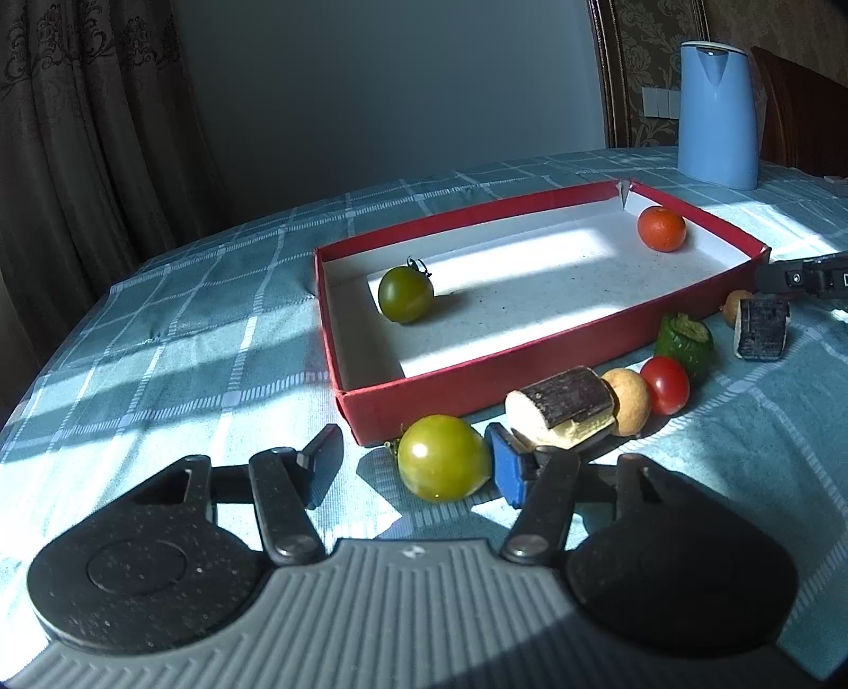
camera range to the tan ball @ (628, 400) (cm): 14.2
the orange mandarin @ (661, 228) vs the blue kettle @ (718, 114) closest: orange mandarin
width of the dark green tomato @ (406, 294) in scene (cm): 3.6
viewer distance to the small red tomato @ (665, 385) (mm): 148
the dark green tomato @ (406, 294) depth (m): 0.234
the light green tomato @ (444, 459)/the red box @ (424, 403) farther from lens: red box
